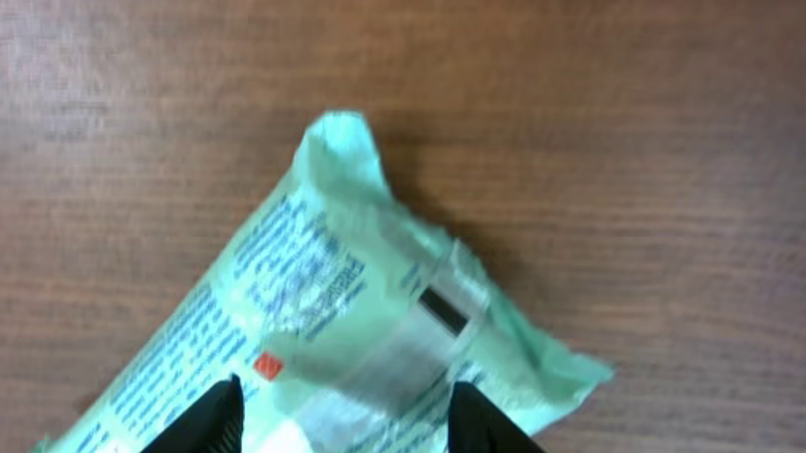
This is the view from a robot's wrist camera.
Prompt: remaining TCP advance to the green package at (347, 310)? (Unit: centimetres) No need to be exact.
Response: 1

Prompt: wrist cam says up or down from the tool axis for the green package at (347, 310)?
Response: up

